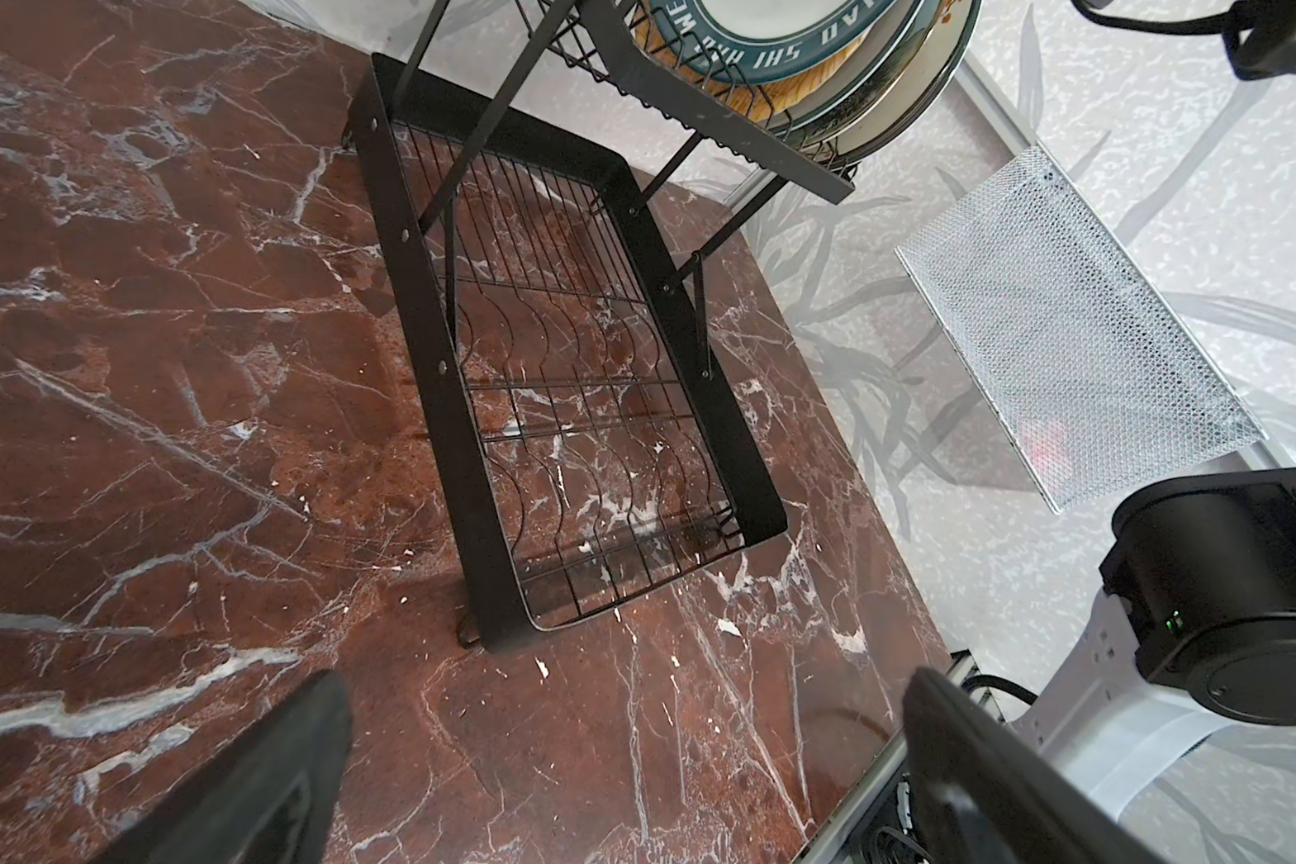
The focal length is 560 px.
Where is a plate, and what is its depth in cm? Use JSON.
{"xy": [776, 23], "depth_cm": 36.2}
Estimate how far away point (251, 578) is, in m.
0.275
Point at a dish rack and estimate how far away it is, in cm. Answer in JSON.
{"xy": [605, 477], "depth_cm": 46.6}
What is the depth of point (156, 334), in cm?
29.8
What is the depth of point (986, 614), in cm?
73.6
